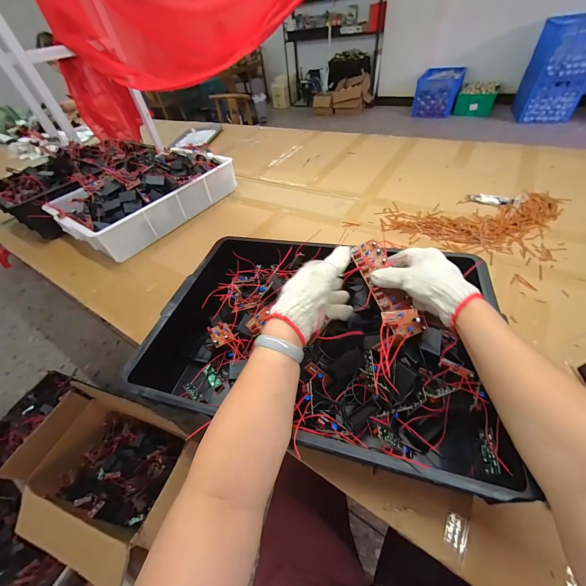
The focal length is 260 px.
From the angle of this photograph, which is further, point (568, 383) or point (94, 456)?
point (94, 456)

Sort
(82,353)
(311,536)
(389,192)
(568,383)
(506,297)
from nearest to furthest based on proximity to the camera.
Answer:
(568,383) → (311,536) → (506,297) → (389,192) → (82,353)

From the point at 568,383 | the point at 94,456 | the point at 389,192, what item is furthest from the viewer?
the point at 94,456

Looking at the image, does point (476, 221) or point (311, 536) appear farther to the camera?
point (476, 221)

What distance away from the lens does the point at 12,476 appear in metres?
0.81

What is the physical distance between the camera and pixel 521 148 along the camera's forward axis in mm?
917

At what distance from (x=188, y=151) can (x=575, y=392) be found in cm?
110.5

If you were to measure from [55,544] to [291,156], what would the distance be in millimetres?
1602

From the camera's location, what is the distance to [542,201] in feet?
2.21

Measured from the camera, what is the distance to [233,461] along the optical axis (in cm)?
23.3

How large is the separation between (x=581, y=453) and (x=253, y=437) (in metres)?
0.26

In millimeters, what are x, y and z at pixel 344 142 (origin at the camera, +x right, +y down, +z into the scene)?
(230, -669, 1169)

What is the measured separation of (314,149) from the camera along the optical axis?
113.8 cm

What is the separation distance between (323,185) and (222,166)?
0.34 m

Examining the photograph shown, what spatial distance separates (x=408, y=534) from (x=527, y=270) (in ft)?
1.76

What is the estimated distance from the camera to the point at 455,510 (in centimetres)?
30.9

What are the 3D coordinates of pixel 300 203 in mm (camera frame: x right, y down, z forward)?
(23, -281, 825)

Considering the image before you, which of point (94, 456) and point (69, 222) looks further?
point (94, 456)

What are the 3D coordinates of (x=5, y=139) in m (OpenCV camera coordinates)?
(-2.055, -1.095, 1.881)

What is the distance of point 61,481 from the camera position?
0.93 meters

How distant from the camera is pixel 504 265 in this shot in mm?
562

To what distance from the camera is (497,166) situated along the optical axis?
865 mm

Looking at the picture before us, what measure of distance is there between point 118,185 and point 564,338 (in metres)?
1.10
